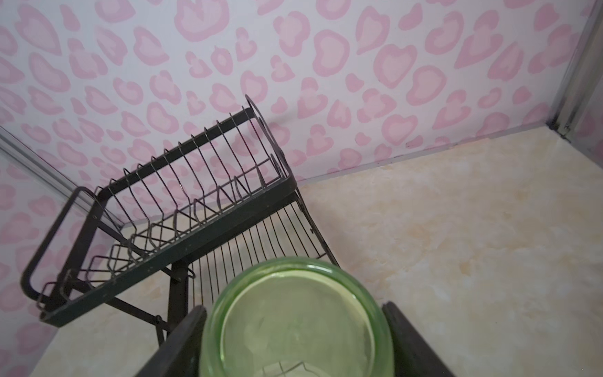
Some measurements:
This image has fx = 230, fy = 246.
nearer of point (480,140) and point (221,318) - point (221,318)
farther object (point (360,302) | point (426,205)) - point (426,205)
measured depth of point (98,45) - 41.6 centimetres
measured depth of point (278,356) - 8.2 centimetres
